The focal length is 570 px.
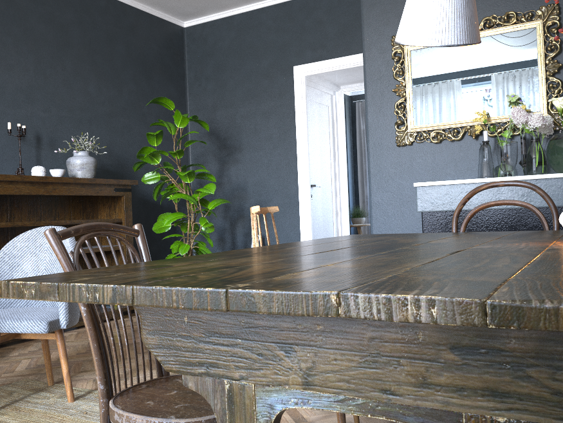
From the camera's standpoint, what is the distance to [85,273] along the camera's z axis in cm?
104

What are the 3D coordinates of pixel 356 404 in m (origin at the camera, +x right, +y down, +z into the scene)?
(0.11, 0.29, 0.85)

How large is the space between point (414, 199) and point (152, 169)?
9.54ft

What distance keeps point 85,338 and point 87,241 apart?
2.82m

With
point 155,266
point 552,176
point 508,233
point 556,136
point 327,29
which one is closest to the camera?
point 155,266

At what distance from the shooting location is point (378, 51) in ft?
13.3

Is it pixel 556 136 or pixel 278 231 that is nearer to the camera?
pixel 556 136

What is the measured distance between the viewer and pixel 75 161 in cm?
455

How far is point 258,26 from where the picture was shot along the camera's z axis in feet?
19.2

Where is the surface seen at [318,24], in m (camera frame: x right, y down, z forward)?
(0.36, -1.81, 5.53)

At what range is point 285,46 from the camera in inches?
225

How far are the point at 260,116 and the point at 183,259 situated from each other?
469 centimetres

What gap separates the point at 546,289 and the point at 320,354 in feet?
1.18

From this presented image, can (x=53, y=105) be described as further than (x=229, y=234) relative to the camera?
No

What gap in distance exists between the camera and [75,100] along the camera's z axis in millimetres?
4957

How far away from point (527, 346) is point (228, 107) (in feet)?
18.2

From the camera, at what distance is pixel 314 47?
5551mm

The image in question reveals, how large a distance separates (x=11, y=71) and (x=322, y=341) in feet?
14.3

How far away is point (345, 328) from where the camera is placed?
850 millimetres

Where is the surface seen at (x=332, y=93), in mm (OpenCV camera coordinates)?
(570, -1306, 6334)

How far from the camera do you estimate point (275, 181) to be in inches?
228

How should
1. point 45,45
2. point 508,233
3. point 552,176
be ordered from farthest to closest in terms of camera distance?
point 45,45
point 552,176
point 508,233
